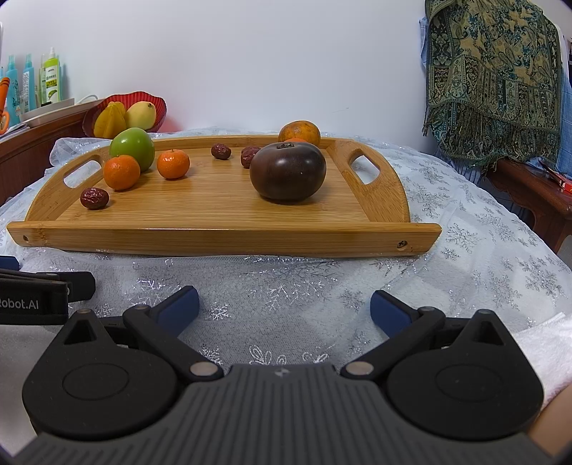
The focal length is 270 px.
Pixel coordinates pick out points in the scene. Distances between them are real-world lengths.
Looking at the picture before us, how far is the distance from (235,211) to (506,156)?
0.708 metres

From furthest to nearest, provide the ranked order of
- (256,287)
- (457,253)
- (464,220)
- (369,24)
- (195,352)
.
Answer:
(369,24) → (464,220) → (457,253) → (256,287) → (195,352)

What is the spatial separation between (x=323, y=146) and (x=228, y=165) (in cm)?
14.8

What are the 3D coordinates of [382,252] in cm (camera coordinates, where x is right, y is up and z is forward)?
(6.8, -1.6, 17.4)

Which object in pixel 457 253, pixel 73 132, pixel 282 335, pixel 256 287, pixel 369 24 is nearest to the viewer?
pixel 282 335

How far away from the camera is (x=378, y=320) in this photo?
0.122 m

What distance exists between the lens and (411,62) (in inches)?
22.28

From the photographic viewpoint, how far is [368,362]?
0.192ft

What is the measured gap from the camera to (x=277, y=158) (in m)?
0.206

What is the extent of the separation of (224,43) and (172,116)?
0.247 meters

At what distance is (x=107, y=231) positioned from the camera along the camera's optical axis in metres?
0.155

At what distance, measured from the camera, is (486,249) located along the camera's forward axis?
7.72 inches

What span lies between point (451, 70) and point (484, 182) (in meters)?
0.304

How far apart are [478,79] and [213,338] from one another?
0.750 m

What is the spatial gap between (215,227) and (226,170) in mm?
147

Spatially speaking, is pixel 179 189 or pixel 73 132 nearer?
pixel 179 189

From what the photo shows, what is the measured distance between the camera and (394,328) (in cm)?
10.0

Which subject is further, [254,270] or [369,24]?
[369,24]

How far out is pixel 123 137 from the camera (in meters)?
0.256

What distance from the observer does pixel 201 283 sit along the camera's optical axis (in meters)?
0.155

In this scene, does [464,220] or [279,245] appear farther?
[464,220]

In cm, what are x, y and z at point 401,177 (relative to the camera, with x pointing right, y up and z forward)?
(15.3, 6.6, 31.8)

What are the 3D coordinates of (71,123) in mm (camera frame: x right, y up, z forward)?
(-498, 247, 439)
